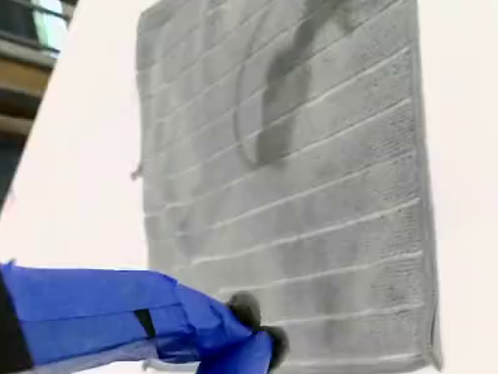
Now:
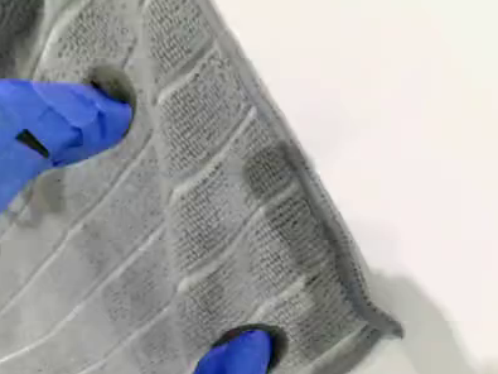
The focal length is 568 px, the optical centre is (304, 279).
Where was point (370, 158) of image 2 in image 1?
[478, 207]
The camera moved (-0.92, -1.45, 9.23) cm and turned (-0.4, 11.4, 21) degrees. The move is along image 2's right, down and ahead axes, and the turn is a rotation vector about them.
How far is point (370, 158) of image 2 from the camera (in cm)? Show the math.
Match in image 1: (478, 207)
Lens distortion: small
With the camera's turn undone = (478, 207) rotated by (0.4, -11.4, -21) degrees = (326, 170)
Disparity in x = 326 - 370 = -44 px
Pixels from centre = 326 - 304 = 22 px
Depth = (focal length * move right - pixels from centre * move ahead) / disparity = (568 * (-0.92) - 22 * 9.23) / (-44) = (-522.56 - 203.06) / (-44) = -725.62 / (-44) = 16.5 cm
